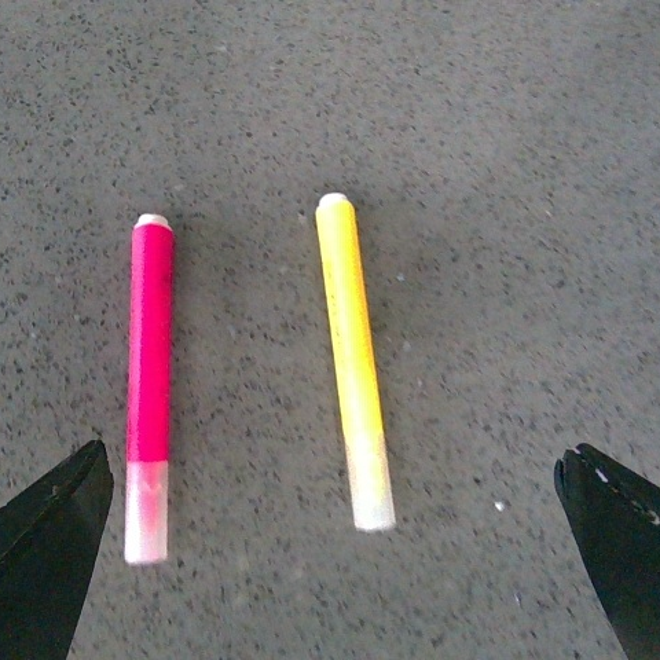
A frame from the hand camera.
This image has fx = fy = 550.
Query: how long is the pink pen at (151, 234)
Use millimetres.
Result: 131 mm, roughly.
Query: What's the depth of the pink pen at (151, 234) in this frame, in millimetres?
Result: Close to 211 mm.
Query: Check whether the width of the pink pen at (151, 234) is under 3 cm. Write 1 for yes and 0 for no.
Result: 1
